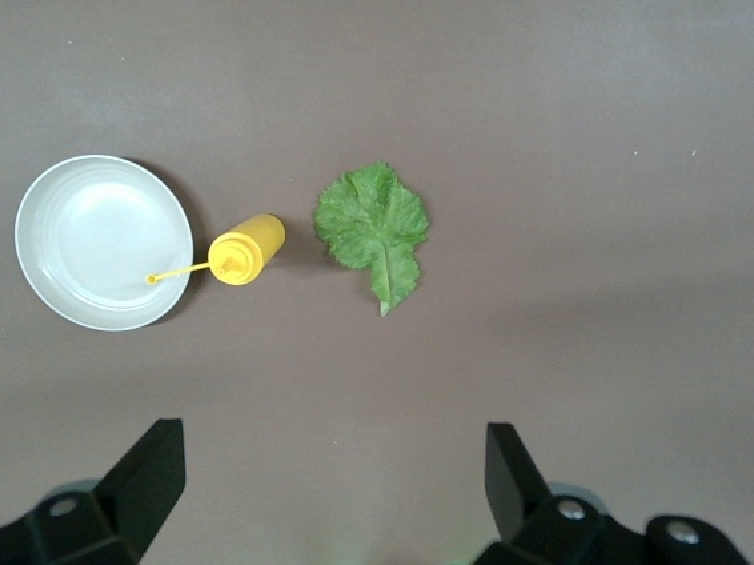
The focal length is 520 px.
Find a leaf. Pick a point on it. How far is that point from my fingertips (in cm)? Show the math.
Where the fingertips would meet: at (339, 435), depth ~ 16.4 cm
Leaf: at (372, 221), depth ~ 56.7 cm
Ahead = object depth - fingertip depth = 56.7 - 16.4 = 40.3 cm
Right of the fingertips ~ 0.9 cm
Down from the fingertips ~ -8.8 cm
Straight-line distance = sqrt(ahead**2 + right**2 + down**2) = sqrt(40.3**2 + 0.9**2 + (-8.8)**2) = 41.3 cm
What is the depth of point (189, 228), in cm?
58.6
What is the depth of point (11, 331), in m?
0.612
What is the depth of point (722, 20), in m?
0.538
